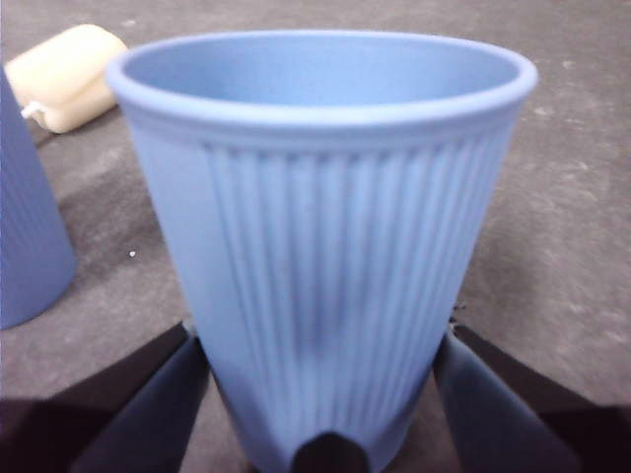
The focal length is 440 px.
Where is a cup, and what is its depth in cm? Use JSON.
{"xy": [325, 227], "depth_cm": 6.5}
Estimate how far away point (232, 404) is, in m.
0.106
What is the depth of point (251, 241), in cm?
6.8
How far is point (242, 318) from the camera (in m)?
0.080
